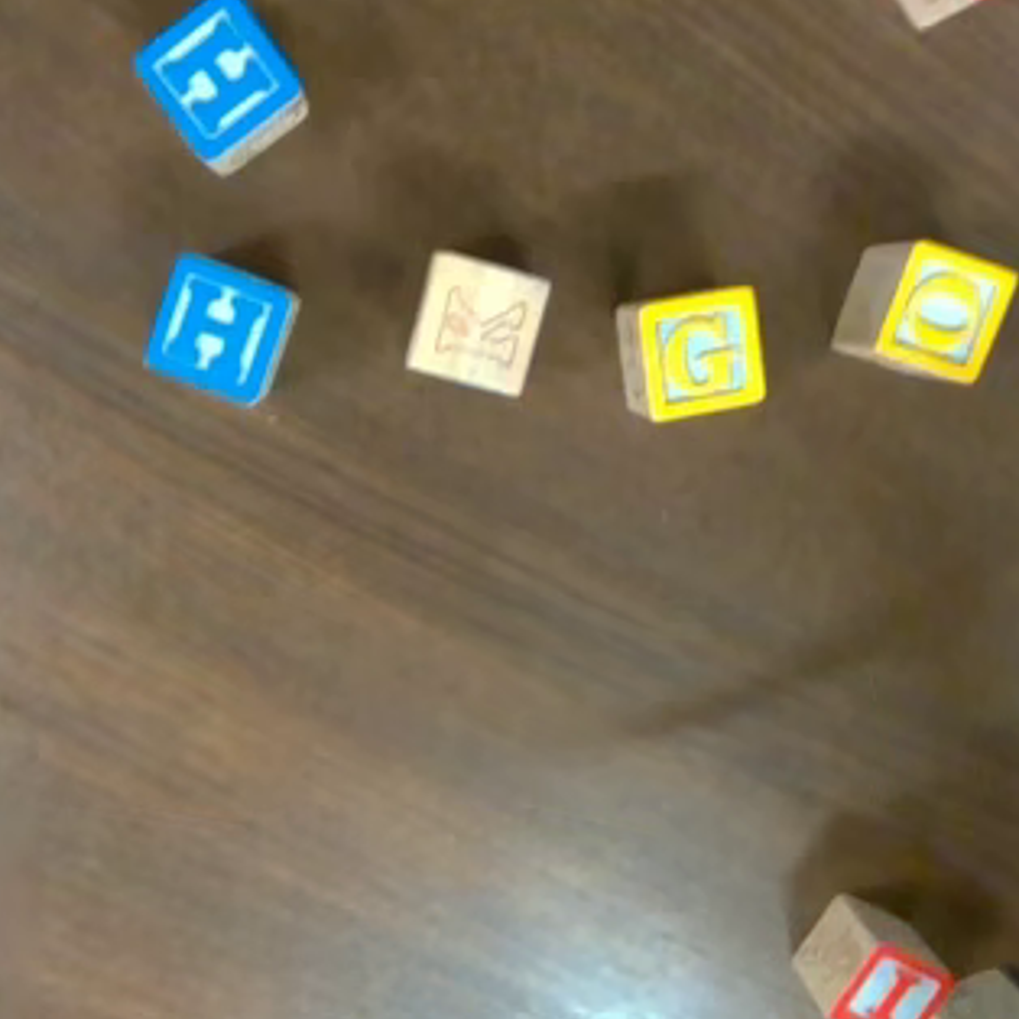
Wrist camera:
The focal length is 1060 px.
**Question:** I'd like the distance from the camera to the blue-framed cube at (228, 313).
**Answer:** 26.5 centimetres

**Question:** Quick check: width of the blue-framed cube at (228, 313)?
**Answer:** 3.1 centimetres

